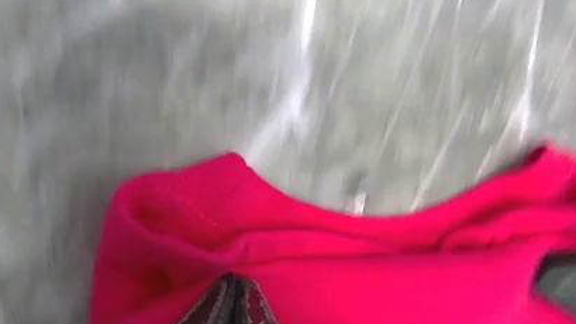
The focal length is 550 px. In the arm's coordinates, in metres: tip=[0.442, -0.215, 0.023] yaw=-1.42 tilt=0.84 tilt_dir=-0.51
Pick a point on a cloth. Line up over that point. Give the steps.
Cloth: pixel (413, 304)
Going straight down, the gripper lands at: (217, 280)
Offset right in the image ≈ 0.068 m
Offset up in the image ≈ -0.017 m
Image right, in the arm's axes = (cos(yaw), sin(yaw)) = (cos(-1.42), sin(-1.42)) = (0.150, -0.989)
Image up, in the arm's axes = (-sin(yaw), cos(yaw)) = (0.989, 0.150)
Move = offset right × image right + offset up × image up = 0.068 × (0.150, -0.989) + (-0.017) × (0.989, 0.150) = (-0.007, -0.070) m
New position = tip + move = (0.442, -0.215) + (-0.007, -0.070) = (0.435, -0.285) m
Distance to move = √((-0.007)² + (-0.070)²) = 0.070 m
Lined up already (within 0.02 m)? 0.070 ≥ 0.02, so no
